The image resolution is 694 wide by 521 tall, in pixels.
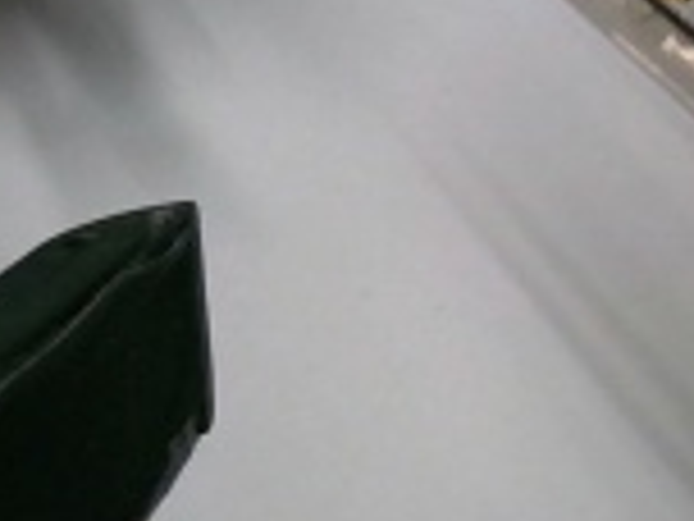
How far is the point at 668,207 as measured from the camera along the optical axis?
0.831 ft

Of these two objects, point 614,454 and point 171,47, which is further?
point 171,47

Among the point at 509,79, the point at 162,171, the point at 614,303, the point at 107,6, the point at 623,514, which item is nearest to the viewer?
the point at 623,514

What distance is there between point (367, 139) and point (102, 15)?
12.8 centimetres

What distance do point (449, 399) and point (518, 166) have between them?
0.069 metres

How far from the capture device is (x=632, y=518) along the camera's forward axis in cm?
22.2

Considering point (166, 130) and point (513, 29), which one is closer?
point (513, 29)

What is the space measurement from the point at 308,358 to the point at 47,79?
0.519ft

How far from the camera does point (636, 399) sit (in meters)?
0.234

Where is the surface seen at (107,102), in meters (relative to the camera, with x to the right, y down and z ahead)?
(-0.077, -0.053, 0.352)

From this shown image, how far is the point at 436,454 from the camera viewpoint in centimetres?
24.8

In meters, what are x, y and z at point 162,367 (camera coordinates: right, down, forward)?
(-0.014, 0.008, 0.085)

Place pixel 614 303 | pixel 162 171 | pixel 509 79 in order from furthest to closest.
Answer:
pixel 162 171, pixel 509 79, pixel 614 303

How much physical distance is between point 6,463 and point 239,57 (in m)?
0.283

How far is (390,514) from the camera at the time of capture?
0.246 meters

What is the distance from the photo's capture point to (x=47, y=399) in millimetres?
72

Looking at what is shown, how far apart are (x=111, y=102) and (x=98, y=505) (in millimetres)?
287

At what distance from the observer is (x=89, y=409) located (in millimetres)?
76

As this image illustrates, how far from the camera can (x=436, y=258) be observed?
10.78 inches

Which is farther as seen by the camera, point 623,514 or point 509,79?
point 509,79

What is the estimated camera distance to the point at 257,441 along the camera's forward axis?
0.270 m

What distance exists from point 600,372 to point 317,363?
0.249 ft

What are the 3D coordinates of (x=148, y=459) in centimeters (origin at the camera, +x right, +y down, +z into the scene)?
(-1.5, 1.5, 8.4)
